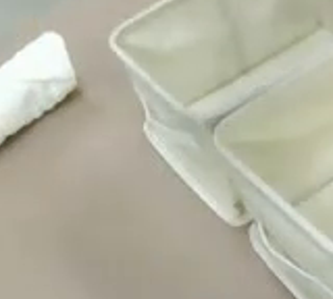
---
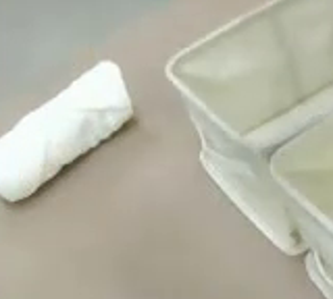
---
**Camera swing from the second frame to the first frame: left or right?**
right

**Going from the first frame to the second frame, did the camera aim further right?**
no

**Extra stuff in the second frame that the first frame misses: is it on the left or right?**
left

